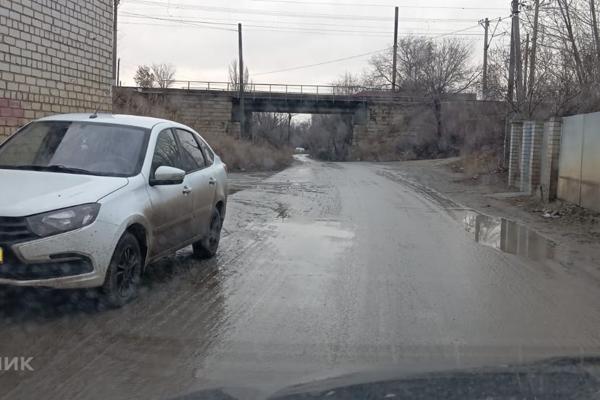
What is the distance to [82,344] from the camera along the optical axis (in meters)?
4.32

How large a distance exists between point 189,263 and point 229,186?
1169cm

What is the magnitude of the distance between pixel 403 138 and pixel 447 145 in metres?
5.19

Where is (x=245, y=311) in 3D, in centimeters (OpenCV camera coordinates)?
(-51, 105, 531)

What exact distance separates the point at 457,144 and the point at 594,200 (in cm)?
3670

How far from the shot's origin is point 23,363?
3.92 meters

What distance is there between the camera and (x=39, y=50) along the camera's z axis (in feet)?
36.1

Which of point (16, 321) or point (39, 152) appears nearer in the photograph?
point (16, 321)

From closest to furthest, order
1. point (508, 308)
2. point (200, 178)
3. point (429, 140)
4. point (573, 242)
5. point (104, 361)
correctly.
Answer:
point (104, 361) < point (508, 308) < point (200, 178) < point (573, 242) < point (429, 140)

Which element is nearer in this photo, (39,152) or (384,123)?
(39,152)

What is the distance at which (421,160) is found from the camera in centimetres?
4078

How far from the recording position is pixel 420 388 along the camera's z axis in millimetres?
3715

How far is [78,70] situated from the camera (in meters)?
12.4

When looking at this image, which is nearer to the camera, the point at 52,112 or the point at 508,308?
the point at 508,308

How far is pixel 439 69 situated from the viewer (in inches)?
1871

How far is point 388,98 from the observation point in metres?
53.9

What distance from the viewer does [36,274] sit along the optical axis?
14.8 ft

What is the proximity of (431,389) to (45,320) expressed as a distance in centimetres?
319

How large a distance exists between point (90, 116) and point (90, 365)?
3.35 metres

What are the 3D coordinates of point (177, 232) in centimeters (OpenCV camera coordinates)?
(-135, 36, 620)

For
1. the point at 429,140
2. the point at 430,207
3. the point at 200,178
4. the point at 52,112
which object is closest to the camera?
the point at 200,178

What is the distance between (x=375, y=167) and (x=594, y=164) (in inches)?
884

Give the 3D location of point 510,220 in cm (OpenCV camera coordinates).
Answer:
(440, 44, 1184)
